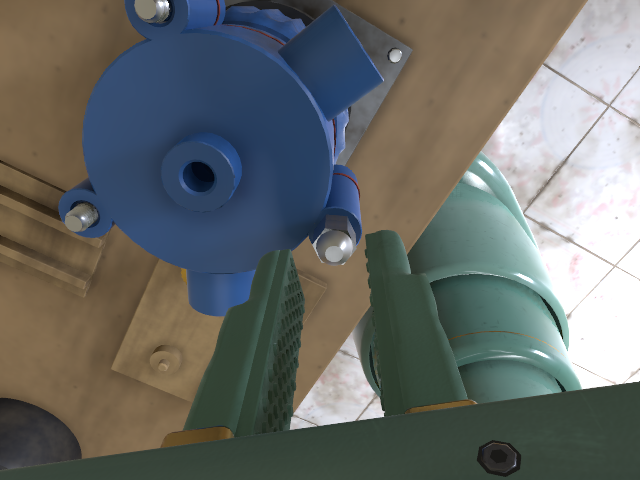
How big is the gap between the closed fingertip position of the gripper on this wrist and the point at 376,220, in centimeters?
19.1

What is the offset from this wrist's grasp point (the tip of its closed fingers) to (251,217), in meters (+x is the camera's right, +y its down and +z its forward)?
(-0.029, -0.017, 0.018)

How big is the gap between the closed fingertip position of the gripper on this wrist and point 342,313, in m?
0.228

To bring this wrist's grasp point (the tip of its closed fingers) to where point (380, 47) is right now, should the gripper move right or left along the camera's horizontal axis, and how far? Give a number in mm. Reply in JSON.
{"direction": "right", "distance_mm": 31}

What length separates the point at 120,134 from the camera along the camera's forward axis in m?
0.159

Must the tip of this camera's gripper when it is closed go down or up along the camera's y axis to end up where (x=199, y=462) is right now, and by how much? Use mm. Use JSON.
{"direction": "down", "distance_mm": 21}

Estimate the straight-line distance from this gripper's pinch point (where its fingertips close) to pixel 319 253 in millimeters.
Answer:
9

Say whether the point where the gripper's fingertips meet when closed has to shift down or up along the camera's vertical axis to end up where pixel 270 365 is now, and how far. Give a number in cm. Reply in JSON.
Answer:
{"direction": "down", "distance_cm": 1.8}

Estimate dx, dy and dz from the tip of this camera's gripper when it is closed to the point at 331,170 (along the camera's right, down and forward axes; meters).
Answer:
(-0.001, -0.033, 0.010)

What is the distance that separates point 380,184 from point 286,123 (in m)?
0.179

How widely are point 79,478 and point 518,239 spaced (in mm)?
761

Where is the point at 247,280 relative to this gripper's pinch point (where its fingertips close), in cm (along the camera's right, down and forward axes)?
(-3.4, 0.7, 4.0)

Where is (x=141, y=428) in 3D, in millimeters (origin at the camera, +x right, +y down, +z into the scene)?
(-165, 174, 440)

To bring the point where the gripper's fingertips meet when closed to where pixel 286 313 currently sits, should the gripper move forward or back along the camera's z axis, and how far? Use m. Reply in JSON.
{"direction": "back", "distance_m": 0.025}

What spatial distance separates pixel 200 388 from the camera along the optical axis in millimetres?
98

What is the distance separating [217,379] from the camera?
98 millimetres

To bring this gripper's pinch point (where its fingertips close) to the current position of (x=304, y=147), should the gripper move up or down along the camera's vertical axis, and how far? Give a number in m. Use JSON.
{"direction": "up", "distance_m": 0.040}

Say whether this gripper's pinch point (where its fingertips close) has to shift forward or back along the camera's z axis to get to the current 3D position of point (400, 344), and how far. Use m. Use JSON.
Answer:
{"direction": "back", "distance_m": 0.058}

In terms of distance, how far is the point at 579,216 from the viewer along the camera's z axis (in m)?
1.183

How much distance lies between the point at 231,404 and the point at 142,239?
104 mm
